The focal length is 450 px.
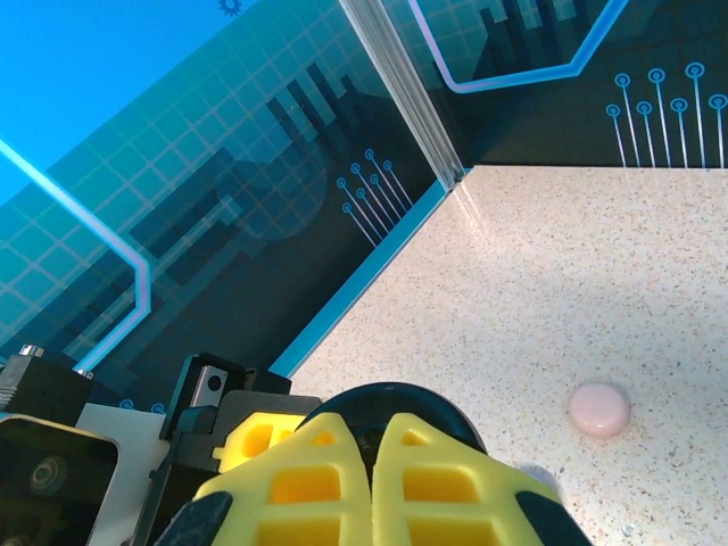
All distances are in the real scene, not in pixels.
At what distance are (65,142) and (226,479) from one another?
23.42 inches

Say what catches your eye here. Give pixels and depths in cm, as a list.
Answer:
- pink case (600, 410): 38.5 cm

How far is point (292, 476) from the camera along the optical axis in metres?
0.070

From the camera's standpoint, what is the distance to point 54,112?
0.509 meters

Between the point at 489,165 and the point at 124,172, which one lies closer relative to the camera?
the point at 124,172

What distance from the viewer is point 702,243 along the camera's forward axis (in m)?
0.462

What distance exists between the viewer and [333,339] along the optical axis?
0.684m

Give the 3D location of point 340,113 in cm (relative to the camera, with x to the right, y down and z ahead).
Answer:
(-4.0, -26.6, 72.0)

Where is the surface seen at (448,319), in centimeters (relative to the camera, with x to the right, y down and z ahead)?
(10.9, 5.4, 58.4)

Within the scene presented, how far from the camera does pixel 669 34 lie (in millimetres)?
457

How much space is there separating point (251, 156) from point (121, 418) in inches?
21.71

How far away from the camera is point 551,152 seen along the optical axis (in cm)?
67.9

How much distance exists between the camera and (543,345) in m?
0.482

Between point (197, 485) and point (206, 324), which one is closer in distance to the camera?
point (197, 485)

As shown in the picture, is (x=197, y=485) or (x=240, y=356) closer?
(x=197, y=485)

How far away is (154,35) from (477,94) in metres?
0.462

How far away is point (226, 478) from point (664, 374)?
0.441 metres

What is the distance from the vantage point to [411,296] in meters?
0.654
